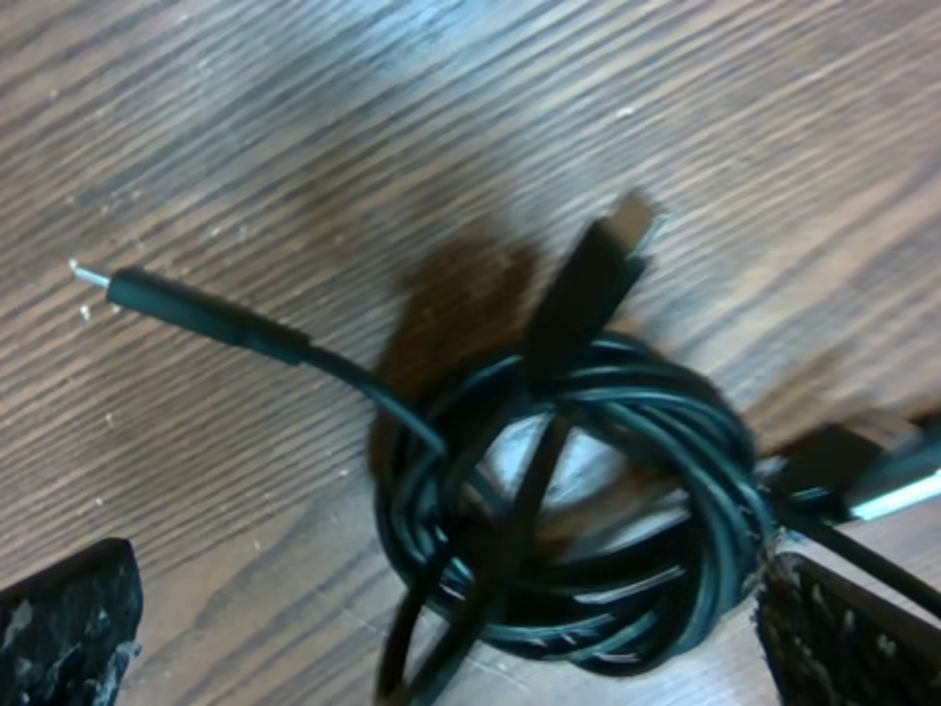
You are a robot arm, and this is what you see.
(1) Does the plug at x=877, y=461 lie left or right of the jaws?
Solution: right
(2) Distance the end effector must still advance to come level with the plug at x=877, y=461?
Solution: approximately 6.7 cm
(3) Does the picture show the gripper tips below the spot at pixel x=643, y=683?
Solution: no
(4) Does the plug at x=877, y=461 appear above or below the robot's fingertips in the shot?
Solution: above
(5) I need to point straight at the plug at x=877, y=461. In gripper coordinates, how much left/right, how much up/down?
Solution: right 11.2 cm, then down 2.7 cm
